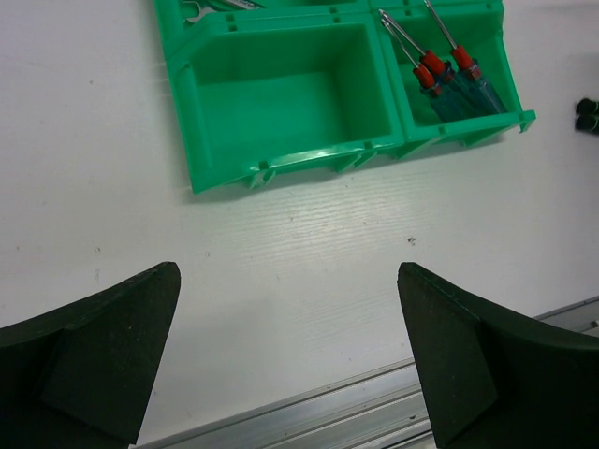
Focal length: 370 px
**Question:** What is the depth value of the point at column 335, row 151? (in inches) A rough figure will do. Digits only.
**Answer:** 11

**Question:** Assess if the point at column 518, row 90 is at a larger distance from the camera than the point at column 226, row 345.
**Answer:** yes

**Question:** Need depth of the point at column 479, row 431 from the camera. (in inches) A rough figure will do. Digits only.
**Answer:** 3

**Question:** camera to the point at column 101, row 186 distance pls
(in inches) A rough figure will do. Digits only.
**Answer:** 13

**Question:** camera distance: the point at column 3, row 212 less than the point at column 282, row 90?
**Answer:** yes

**Question:** How distant is the point at column 518, row 90 from the point at column 101, row 186? (in inches) A rough figure will do. Digits only.
**Answer:** 19

**Question:** Distance, the point at column 282, row 90 to the point at column 479, row 431? (in inches) A rough figure will do. Digits only.
**Answer:** 14

